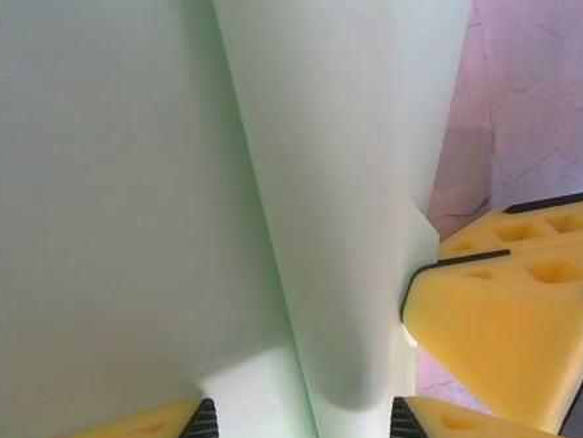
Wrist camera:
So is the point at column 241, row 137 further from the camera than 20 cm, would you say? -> nope
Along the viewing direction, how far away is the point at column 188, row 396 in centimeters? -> about 8.8 cm
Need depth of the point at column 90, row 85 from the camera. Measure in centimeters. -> about 6.3 cm
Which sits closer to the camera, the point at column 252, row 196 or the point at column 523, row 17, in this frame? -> the point at column 252, row 196
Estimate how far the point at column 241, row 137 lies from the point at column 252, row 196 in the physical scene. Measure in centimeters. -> about 1.0 cm
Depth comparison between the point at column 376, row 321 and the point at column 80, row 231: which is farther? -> the point at column 376, row 321
